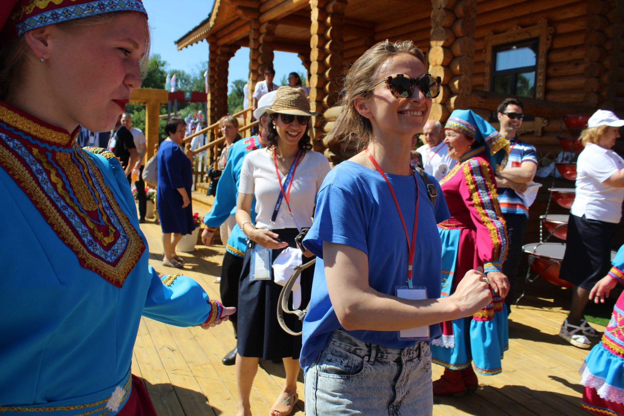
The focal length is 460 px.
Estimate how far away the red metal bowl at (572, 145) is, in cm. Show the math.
Edges: (558, 137), (583, 148)
Physical size ≈ 37.3 cm
Apparent size = √((583 − 558)² + (148 − 137)²) = 27 px
Distance = focal length × physical size / apparent size = 460 × 37.3 / 27 = 635.5 cm
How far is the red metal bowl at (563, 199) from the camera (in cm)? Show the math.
Edges: (548, 190), (575, 190)
Physical size ≈ 31.2 cm
Apparent size = 575 − 548 = 27 px
Distance = focal length × physical size / apparent size = 460 × 31.2 / 27 = 531.6 cm
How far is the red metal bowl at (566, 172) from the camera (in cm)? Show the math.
Edges: (555, 164), (576, 164)
Physical size ≈ 26.7 cm
Apparent size = 576 − 555 = 21 px
Distance = focal length × physical size / apparent size = 460 × 26.7 / 21 = 584.9 cm
